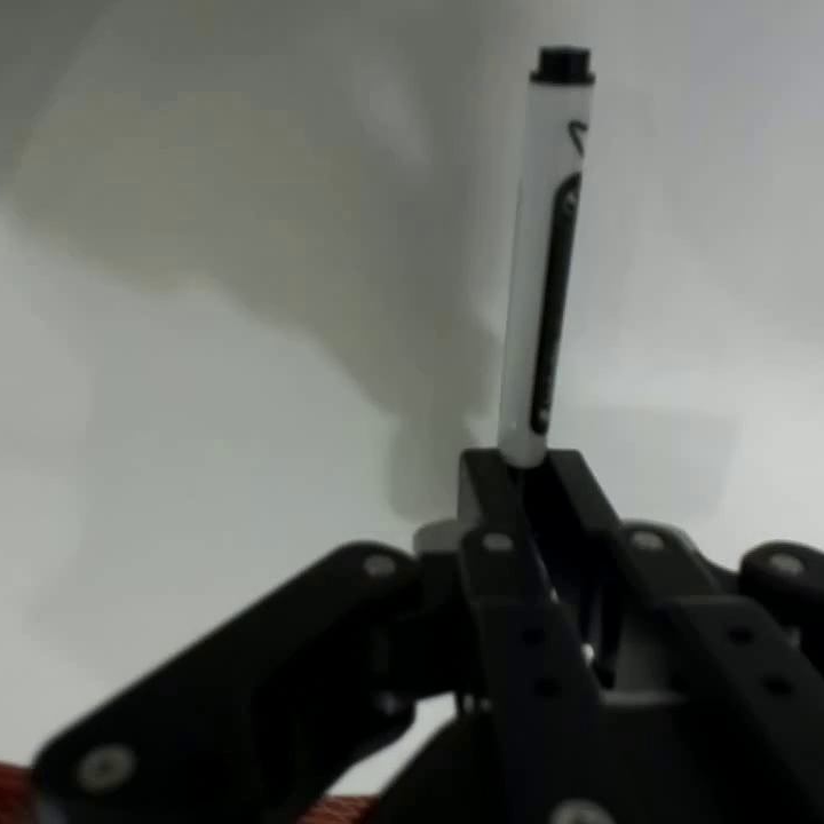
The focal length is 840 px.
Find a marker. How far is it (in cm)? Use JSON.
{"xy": [561, 84], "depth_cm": 12.3}
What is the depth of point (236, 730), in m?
0.09
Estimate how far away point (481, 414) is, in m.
0.19
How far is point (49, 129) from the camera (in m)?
0.16
